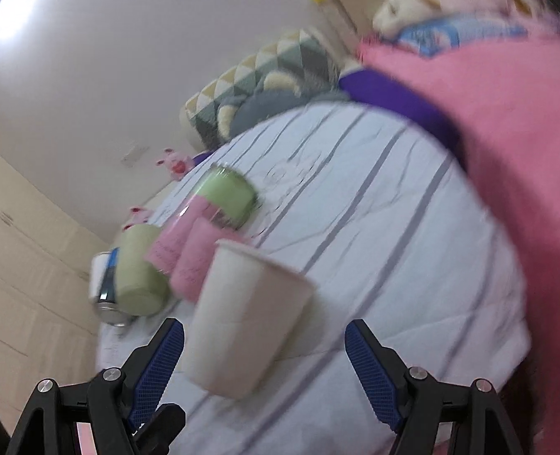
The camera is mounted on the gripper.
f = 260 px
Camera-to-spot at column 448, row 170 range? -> ~18.6 cm
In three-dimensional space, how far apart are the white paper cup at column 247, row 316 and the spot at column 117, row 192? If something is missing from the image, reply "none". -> ~176.2 cm
